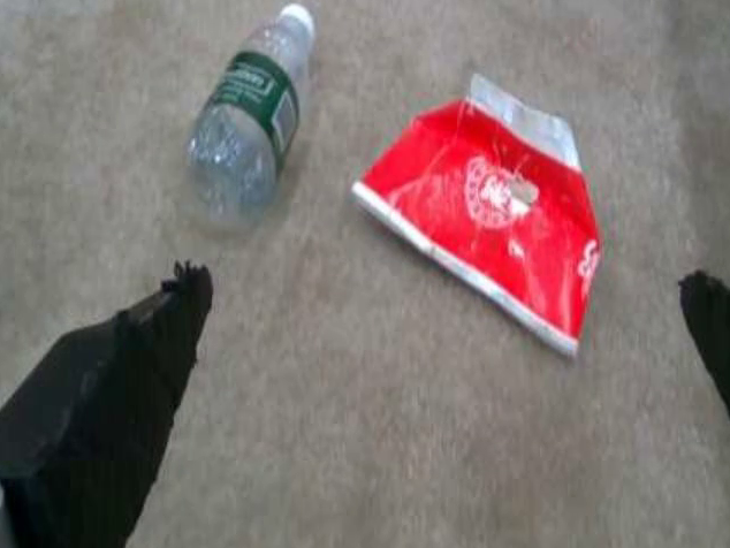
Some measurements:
Tell me the distance from the camera to pixel (232,440). I need it in cm. Tell me briefly. -> The depth of pixel (232,440) is 30.9 cm.
What depth would a depth sensor at the camera report for pixel (446,478) (cm)? Tell me briefly. -> In camera coordinates, pixel (446,478) has a depth of 30.2 cm.
How far away does pixel (253,93) sit from the point where this was shot (cm)? Tell me briefly. -> Pixel (253,93) has a depth from the camera of 36.5 cm.
Is the distance from the camera to pixel (711,176) smaller than the distance from the camera to pixel (97,218)? -> no
Camera-to-pixel (499,68) range (cm)? Tell me briefly. -> Pixel (499,68) is at a depth of 50.9 cm.
what is distance of pixel (396,106) to the camera
I need it in cm. Tell me briefly. -> Pixel (396,106) appears at a camera distance of 47.1 cm.
